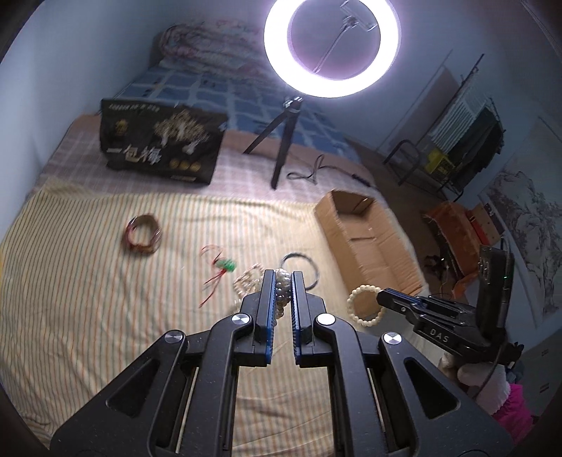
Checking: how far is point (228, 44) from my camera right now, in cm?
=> 76.3 cm
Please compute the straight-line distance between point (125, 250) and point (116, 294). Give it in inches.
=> 2.7 in
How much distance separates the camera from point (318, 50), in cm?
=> 29.4 cm
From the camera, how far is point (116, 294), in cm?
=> 21.2 cm
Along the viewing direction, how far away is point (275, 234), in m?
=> 0.392 m
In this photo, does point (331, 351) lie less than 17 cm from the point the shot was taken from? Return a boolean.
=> true
